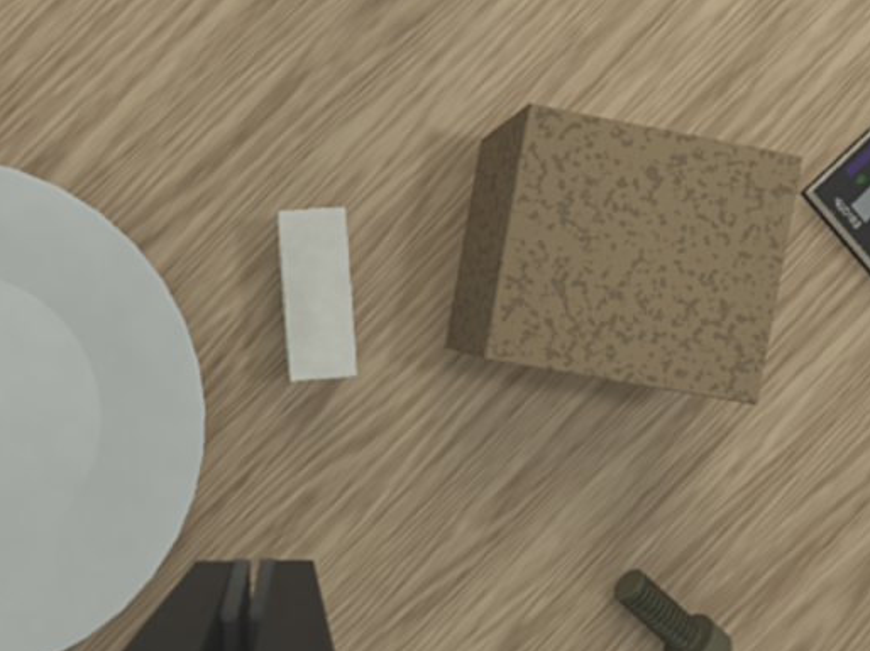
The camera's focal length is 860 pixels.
Q1. How far must the fingertips go to be at the box at [623, 252]? Tell me briefly.
A1. Around 29.4cm, I'd say.

Q2. Measure how far the block at [317, 293] is from the gripper's fingertips. Tell me briefly.
A2. 28.9cm in a straight line.

Q3. Would a 20cm advance of the TCP along its approach vector fall short of the bolt? Reply YES or NO.
A3. YES.

Q4. What is the vertical displacement of the bolt from the gripper axis in the end effector's frame? Tell me briefly.
A4. It's 16.6cm down.

